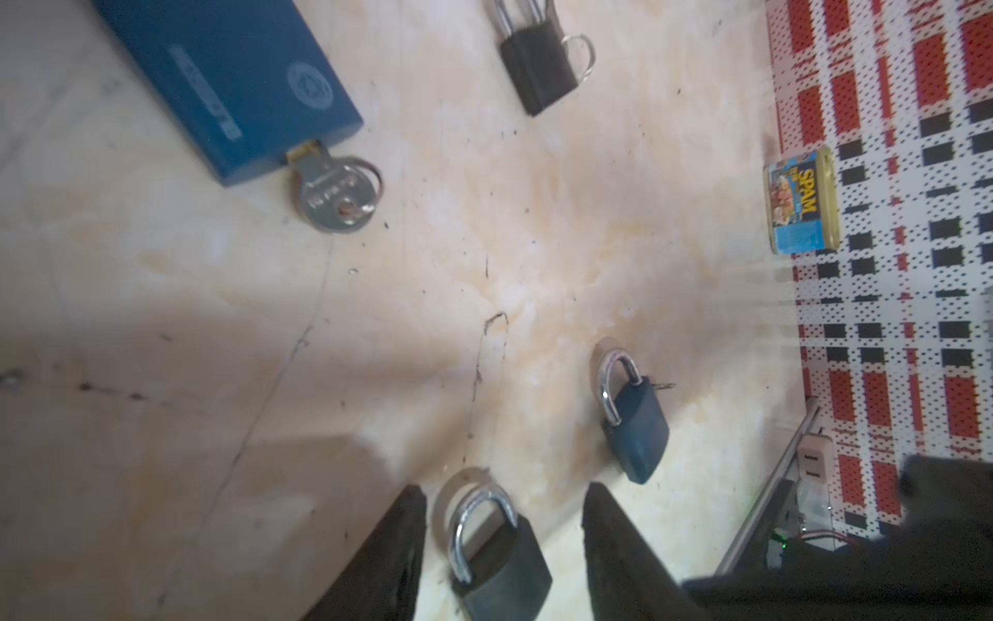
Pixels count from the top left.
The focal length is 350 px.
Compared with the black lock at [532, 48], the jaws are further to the left in the image.
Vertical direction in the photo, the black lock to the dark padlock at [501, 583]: down.
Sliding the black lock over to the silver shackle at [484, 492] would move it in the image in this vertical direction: down.
